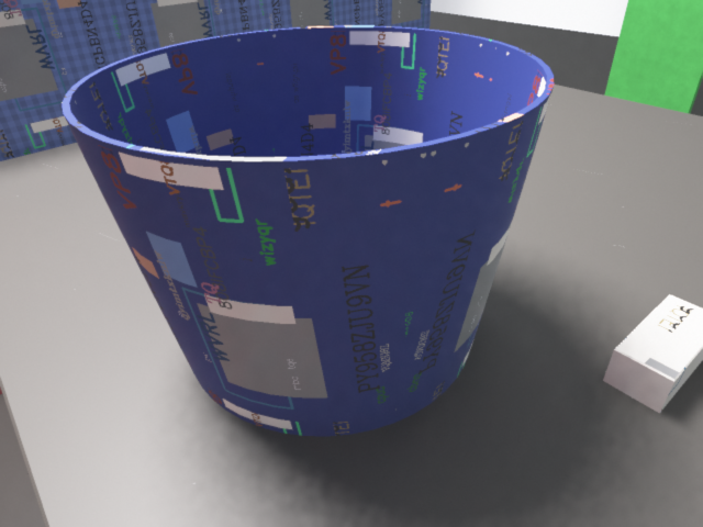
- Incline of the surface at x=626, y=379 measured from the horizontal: 90 degrees
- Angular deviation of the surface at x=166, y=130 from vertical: 7 degrees
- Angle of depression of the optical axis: 35 degrees
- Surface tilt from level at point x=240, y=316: 83 degrees
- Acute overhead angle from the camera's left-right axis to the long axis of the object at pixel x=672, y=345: 41 degrees
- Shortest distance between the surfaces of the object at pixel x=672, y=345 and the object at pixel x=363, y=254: 7.6 cm
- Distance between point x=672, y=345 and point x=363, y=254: 21.2 cm
